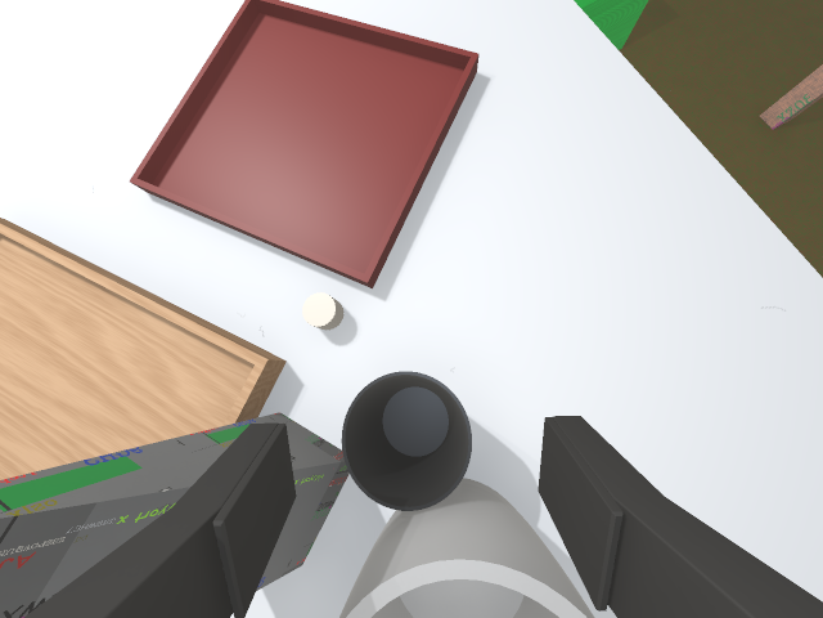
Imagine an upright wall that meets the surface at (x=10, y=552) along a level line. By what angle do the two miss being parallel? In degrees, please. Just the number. 19
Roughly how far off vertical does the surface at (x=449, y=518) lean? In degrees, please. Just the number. 2
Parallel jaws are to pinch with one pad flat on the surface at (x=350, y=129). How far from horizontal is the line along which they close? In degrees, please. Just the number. 90
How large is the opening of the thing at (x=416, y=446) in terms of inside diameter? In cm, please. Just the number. 4.5
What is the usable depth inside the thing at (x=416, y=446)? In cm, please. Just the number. 4.2
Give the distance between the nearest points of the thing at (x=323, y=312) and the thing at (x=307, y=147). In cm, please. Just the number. 1.4
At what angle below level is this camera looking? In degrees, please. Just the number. 77
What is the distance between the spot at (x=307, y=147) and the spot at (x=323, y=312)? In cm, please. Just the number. 11.0
